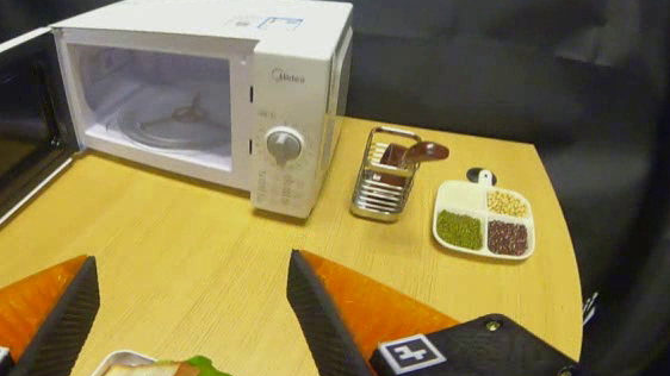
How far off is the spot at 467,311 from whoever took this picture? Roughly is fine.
42 cm
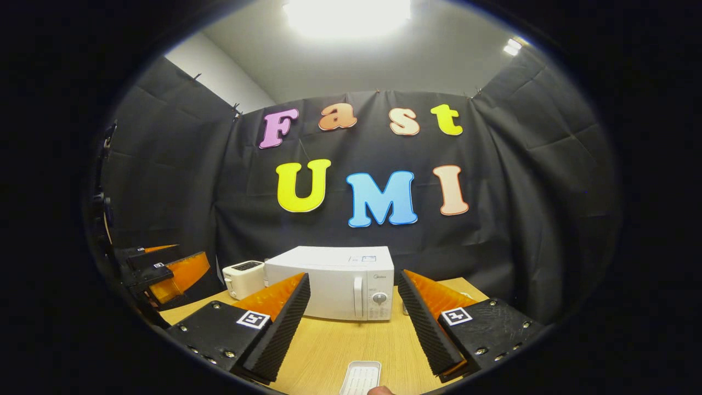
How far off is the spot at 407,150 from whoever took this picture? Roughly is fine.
90 cm
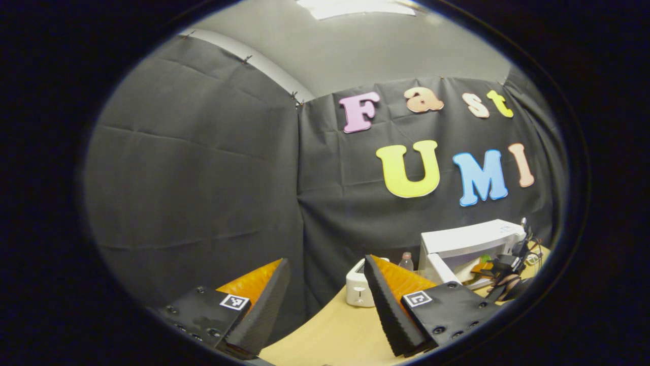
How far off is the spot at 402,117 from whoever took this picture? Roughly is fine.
85 cm
